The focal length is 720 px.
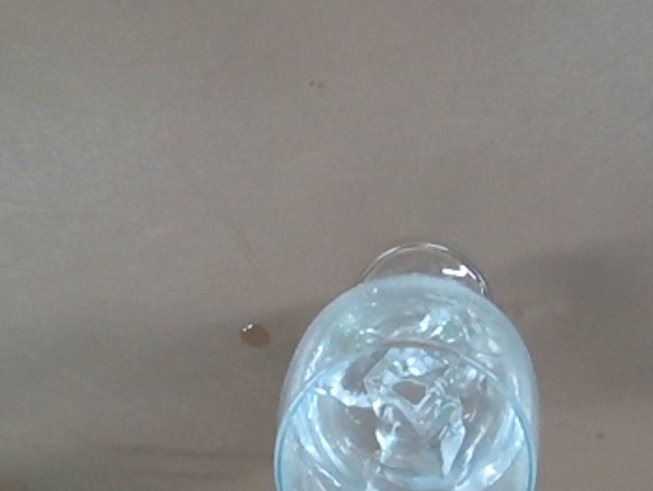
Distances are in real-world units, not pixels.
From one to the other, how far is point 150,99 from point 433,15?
0.146 m

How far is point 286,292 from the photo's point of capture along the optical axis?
375mm

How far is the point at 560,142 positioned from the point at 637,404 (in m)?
0.140

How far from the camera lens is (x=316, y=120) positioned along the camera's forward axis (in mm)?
364

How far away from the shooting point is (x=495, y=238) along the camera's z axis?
0.356 m

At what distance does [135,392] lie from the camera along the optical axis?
1.289 feet

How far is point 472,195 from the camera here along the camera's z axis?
0.356 m

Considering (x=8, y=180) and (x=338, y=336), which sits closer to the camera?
(x=338, y=336)

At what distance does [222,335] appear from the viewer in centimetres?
38.2

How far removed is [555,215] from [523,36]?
8.8 cm

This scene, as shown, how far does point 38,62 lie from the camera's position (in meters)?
0.383

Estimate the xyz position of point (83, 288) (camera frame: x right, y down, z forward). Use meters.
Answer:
(-0.126, 0.023, 0.392)

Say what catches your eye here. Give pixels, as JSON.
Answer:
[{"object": "glass", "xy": [405, 428]}]

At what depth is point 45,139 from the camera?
0.386 meters

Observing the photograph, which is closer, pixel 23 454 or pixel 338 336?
pixel 338 336

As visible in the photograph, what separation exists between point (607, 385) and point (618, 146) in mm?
121

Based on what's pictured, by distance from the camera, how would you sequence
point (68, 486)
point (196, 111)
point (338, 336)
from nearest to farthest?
point (338, 336), point (196, 111), point (68, 486)

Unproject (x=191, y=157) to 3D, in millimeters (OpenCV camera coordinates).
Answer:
(-67, -43, 376)
